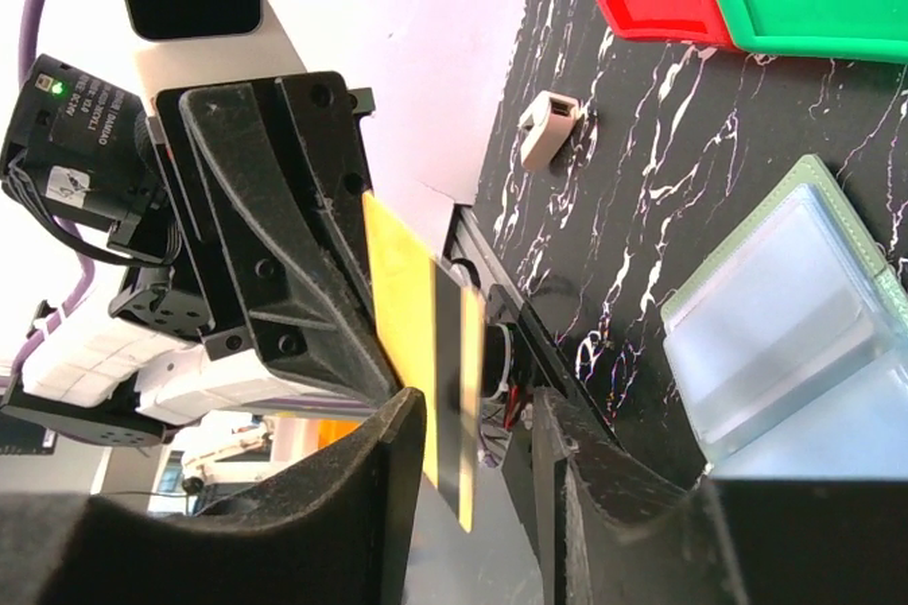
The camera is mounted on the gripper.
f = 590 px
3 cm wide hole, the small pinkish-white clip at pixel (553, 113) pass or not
No.
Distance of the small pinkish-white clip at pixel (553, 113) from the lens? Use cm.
43.5 cm.
